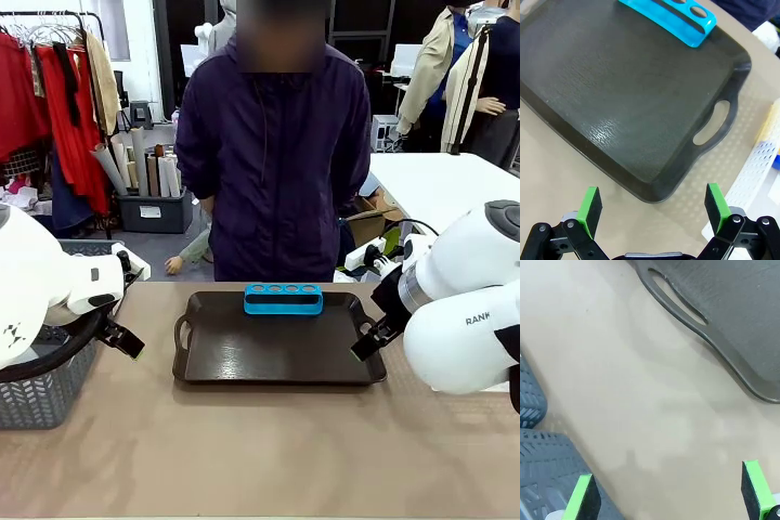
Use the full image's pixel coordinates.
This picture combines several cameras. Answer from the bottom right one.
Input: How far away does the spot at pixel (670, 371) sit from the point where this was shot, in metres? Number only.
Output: 0.253
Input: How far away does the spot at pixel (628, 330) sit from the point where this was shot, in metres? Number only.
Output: 0.268
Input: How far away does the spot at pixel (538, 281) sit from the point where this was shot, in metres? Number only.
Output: 0.306
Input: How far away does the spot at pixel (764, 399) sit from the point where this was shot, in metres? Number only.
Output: 0.202
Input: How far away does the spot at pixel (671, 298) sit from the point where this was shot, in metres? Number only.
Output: 0.258
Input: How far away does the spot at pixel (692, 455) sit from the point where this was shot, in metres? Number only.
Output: 0.238
